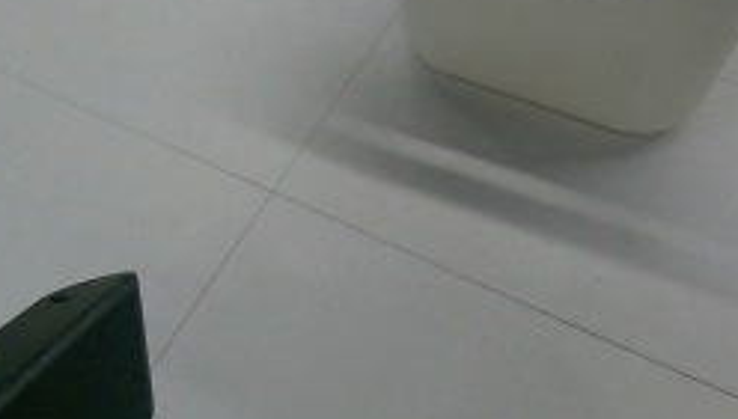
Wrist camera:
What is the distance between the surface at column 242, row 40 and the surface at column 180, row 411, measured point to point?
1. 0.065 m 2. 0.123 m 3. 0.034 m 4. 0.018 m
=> 2. 0.123 m
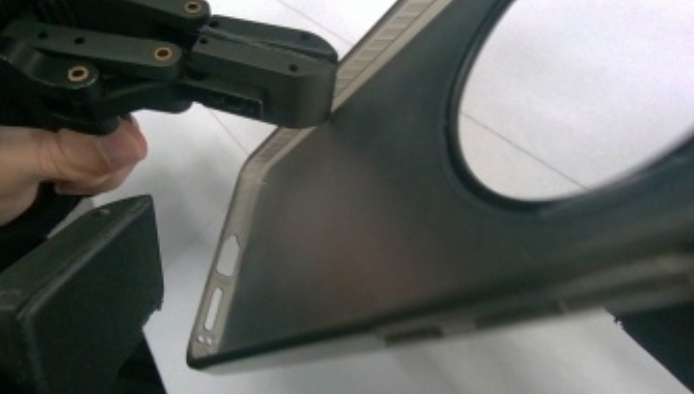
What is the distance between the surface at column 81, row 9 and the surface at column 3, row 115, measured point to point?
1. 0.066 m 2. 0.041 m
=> 2. 0.041 m
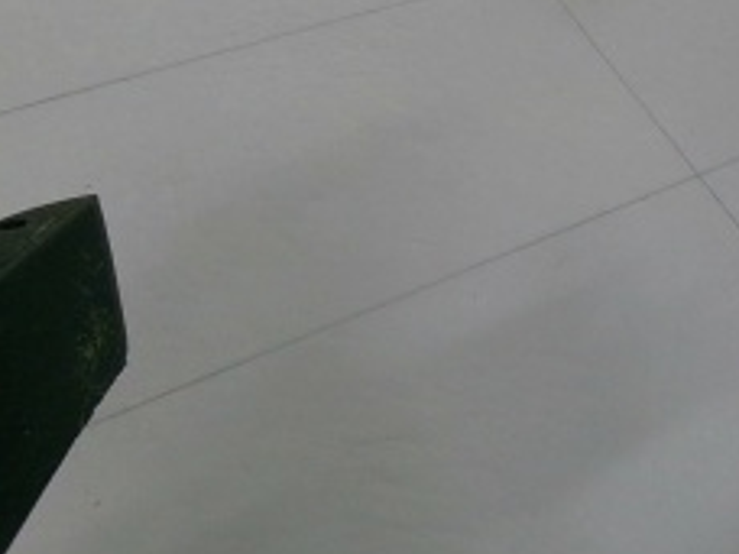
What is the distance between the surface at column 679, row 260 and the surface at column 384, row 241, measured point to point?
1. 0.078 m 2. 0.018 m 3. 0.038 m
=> 1. 0.078 m
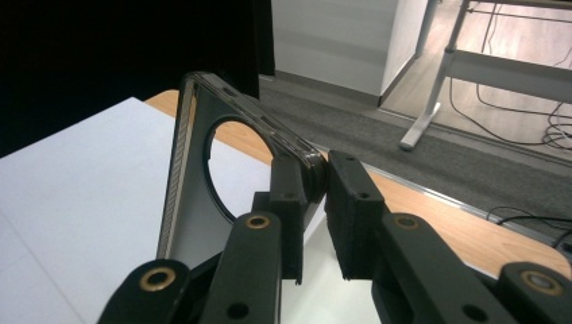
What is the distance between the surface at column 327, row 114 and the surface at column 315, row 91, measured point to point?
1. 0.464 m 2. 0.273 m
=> 2. 0.273 m
